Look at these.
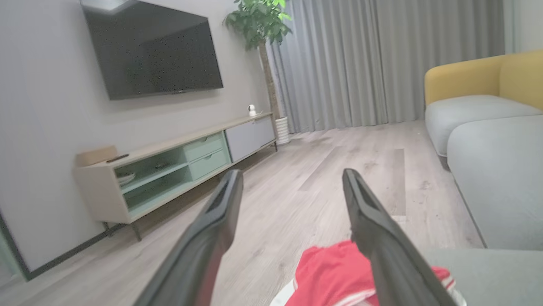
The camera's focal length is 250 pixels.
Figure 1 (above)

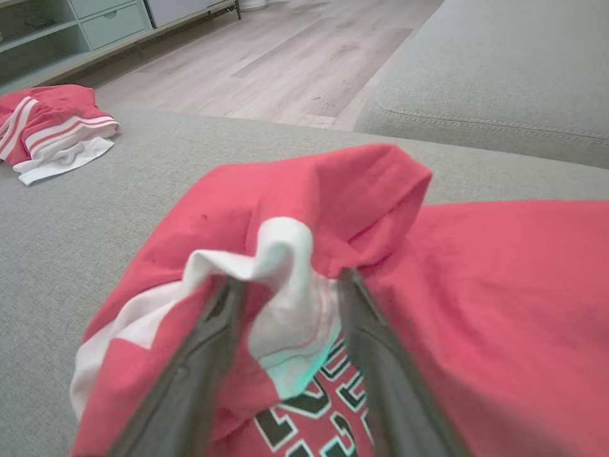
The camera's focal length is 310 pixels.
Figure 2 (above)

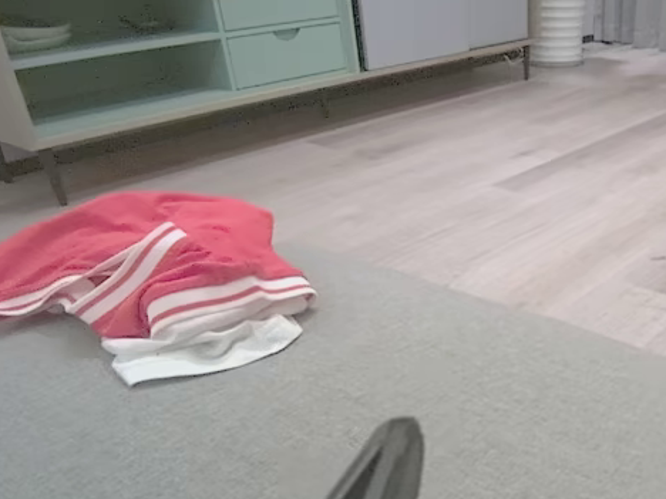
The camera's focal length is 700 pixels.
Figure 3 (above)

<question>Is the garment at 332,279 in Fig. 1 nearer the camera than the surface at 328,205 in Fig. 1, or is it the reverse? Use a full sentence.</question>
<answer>The nearer to the camera, of the garment at 332,279 in Fig. 1 and the surface at 328,205 in Fig. 1, is the garment at 332,279 in Fig. 1.</answer>
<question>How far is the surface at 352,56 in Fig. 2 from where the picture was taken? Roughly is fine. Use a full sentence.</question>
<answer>Relative to the camera, the surface at 352,56 in Fig. 2 sits at a depth of 6 ft.</answer>
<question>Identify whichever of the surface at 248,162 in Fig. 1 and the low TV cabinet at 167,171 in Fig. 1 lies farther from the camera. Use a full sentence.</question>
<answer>When the surface at 248,162 in Fig. 1 and the low TV cabinet at 167,171 in Fig. 1 are compared by camera distance, the farther is the surface at 248,162 in Fig. 1.</answer>
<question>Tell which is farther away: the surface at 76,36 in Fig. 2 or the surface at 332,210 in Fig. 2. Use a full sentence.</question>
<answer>Comparing how far the surface at 76,36 in Fig. 2 and the surface at 332,210 in Fig. 2 are from the camera, the farther is the surface at 76,36 in Fig. 2.</answer>
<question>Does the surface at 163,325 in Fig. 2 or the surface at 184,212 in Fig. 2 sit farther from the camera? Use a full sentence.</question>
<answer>Checking the surface at 163,325 in Fig. 2 against the surface at 184,212 in Fig. 2, the farther from the camera turns out to be the surface at 184,212 in Fig. 2.</answer>
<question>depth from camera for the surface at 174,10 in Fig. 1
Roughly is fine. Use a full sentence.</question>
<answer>Along the camera's viewing axis, the surface at 174,10 in Fig. 1 is 7 ft out.</answer>
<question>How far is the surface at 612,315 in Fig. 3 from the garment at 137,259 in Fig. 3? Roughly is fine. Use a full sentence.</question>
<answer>As the crow flies, the surface at 612,315 in Fig. 3 to the garment at 137,259 in Fig. 3 is 3 ft.</answer>
